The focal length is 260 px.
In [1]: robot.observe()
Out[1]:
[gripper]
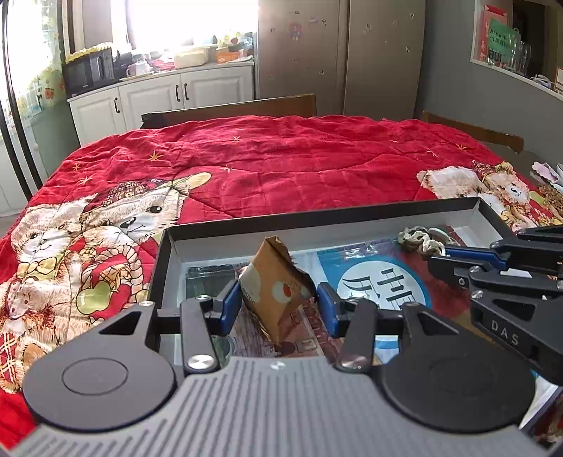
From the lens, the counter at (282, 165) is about 34.6 centimetres away.
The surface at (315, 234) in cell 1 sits 21.4 centimetres from the camera.
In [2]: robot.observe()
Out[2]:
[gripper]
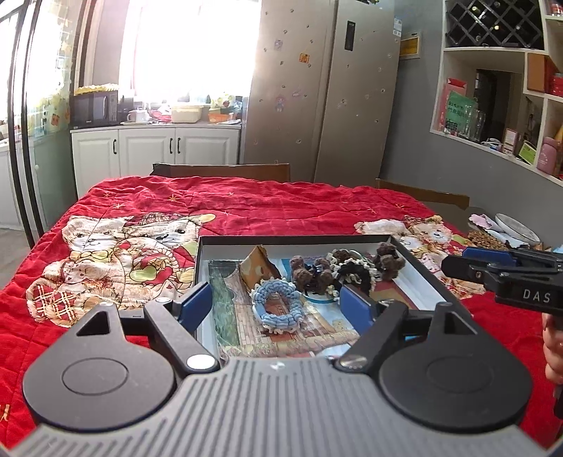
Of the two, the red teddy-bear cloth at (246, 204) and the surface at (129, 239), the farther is the red teddy-bear cloth at (246, 204).
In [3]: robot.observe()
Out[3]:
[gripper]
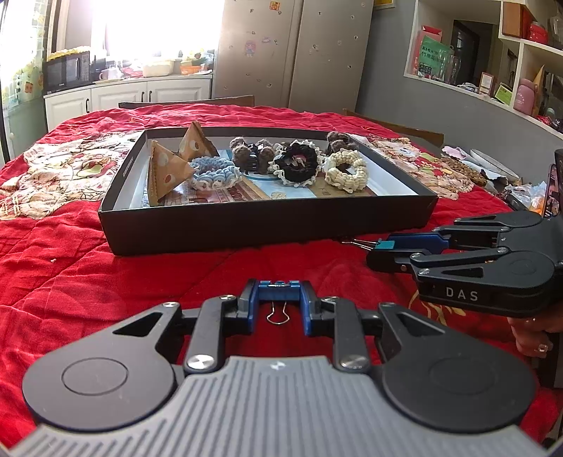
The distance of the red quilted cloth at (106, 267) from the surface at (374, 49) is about 184.1 centimetres.
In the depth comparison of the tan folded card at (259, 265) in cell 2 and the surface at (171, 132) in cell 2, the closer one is the tan folded card at (259, 265) in cell 2.
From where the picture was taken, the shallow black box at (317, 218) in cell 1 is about 21.0 centimetres away.
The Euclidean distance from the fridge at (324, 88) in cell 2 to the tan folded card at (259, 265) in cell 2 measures 137.9 centimetres.
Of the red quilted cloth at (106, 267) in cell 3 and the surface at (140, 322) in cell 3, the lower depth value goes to the surface at (140, 322) in cell 3.
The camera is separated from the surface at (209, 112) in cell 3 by 57.3 centimetres.
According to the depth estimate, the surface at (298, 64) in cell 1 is 111.4 centimetres from the camera.
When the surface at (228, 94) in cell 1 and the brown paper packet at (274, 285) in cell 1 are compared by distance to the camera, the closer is the brown paper packet at (274, 285) in cell 1.
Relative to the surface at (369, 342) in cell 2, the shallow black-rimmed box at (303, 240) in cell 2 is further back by 32.6 centimetres.
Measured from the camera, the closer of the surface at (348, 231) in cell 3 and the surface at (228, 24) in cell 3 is the surface at (348, 231) in cell 3.
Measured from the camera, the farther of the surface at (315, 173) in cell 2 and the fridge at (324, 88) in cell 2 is the surface at (315, 173) in cell 2.
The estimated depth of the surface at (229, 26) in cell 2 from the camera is 171.6 centimetres.
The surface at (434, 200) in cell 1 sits 22.5 centimetres from the camera.
